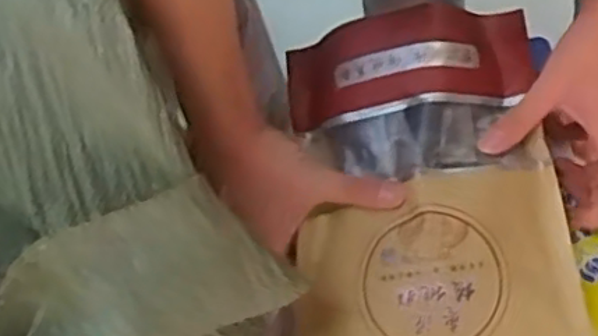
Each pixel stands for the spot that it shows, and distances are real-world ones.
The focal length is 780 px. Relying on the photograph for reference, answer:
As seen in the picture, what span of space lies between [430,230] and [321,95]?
0.445 feet

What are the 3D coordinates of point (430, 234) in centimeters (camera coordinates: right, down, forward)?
(8.4, 4.3, 49.5)

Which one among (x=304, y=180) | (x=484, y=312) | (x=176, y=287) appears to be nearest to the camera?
(x=176, y=287)

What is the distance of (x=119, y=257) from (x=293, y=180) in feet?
0.572

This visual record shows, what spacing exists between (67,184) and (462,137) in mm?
255

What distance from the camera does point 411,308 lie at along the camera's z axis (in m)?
0.486

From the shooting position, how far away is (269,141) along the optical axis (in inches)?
20.37

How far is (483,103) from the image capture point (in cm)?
53.5

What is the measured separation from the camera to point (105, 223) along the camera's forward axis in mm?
378

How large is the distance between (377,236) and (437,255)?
0.042 metres

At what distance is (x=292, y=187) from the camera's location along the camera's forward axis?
1.747 feet

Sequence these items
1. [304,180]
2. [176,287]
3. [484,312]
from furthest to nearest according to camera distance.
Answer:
[304,180]
[484,312]
[176,287]

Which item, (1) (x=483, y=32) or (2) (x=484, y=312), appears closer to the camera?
(2) (x=484, y=312)

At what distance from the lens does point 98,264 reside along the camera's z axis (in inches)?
14.79

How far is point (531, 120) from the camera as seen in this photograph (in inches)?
20.22

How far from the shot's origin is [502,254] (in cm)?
48.7

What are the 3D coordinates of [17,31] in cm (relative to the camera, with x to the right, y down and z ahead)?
(-13.2, -6.4, 39.9)

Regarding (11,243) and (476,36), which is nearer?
(11,243)

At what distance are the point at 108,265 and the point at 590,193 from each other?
0.334m

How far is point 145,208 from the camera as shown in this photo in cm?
38.8

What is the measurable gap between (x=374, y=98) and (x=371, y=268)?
12.7 cm

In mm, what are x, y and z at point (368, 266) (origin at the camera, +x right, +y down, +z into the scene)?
(45, 64, 502)
